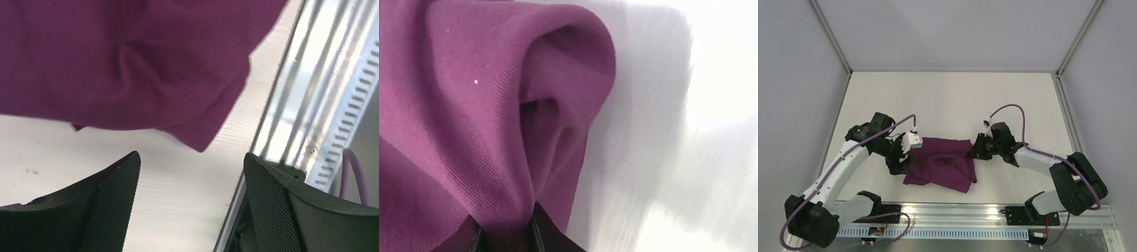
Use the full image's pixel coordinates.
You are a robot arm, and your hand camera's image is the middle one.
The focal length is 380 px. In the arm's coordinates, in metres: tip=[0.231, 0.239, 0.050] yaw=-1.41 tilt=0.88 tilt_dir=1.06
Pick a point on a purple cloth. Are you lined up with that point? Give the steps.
Purple cloth: at (399, 105)
Where the gripper would land if lowered straight down: (562, 187)
Gap right in the image ≈ -0.031 m
Gap up in the image ≈ 0.042 m
Image right, in the arm's axes = (cos(yaw), sin(yaw)) = (cos(-1.41), sin(-1.41)) = (0.160, -0.987)
Image up, in the arm's axes = (-sin(yaw), cos(yaw)) = (0.987, 0.160)
Move = gap right × image right + gap up × image up = -0.031 × (0.160, -0.987) + 0.042 × (0.987, 0.160) = (0.036, 0.037) m
New position = tip + move = (0.231, 0.239) + (0.036, 0.037) = (0.267, 0.276) m
Distance to move = √(0.036² + 0.037²) = 0.052 m
Lined up (within 0.02 m)? 0.052 ≥ 0.02, so no
